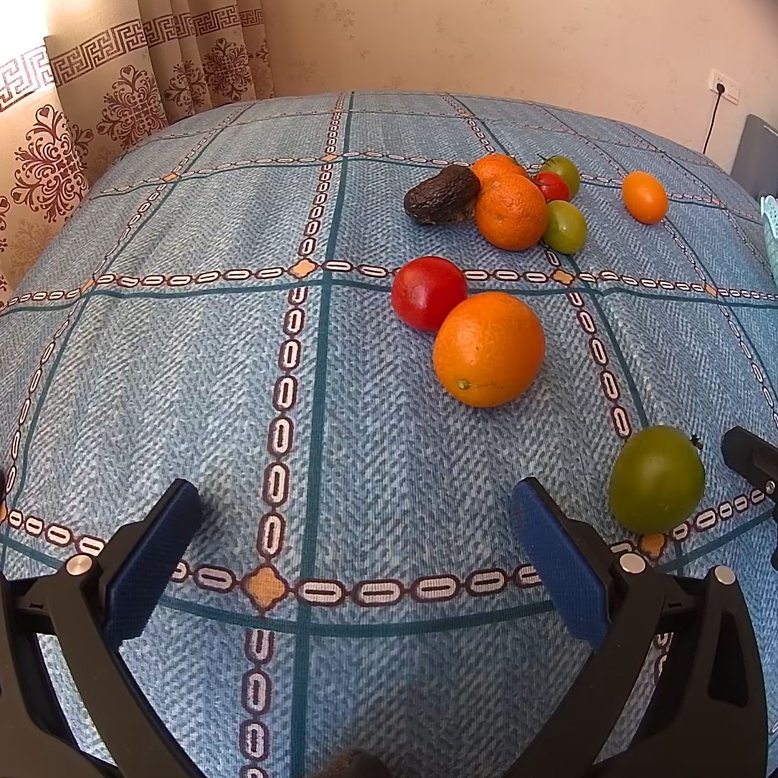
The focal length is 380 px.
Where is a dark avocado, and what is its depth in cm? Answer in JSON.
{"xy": [443, 194], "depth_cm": 16.1}
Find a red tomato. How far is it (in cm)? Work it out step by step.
Position in the image: (428, 293)
Edges: (400, 320), (452, 262)
Size in pixels = sqrt((452 - 400)^2 + (320 - 262)^2) = 78 px
Real size ≈ 3.0 cm
Depth = focal length * real size / size in pixels = 380 * 3.0 / 78 = 14.6 cm
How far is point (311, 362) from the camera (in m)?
0.138
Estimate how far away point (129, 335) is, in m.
0.152
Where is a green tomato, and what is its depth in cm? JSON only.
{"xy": [656, 479], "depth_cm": 8.1}
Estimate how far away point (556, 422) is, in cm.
12.2
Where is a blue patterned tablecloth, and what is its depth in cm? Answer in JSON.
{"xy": [206, 367], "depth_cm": 14.0}
